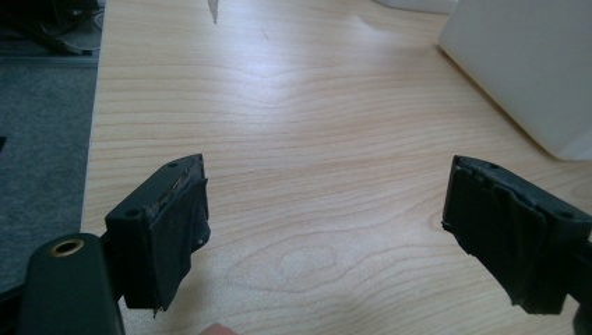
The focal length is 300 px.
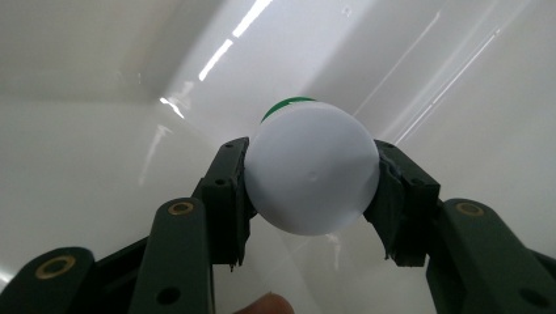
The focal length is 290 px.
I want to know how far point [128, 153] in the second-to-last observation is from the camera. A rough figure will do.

13 cm

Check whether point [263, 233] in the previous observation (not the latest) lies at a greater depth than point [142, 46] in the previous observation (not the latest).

no

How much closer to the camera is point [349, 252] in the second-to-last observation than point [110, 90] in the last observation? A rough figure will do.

4 cm

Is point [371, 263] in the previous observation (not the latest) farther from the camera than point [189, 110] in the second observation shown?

no

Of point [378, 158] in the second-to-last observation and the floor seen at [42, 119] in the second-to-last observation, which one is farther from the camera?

the floor seen at [42, 119] in the second-to-last observation

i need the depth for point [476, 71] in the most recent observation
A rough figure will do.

17 cm

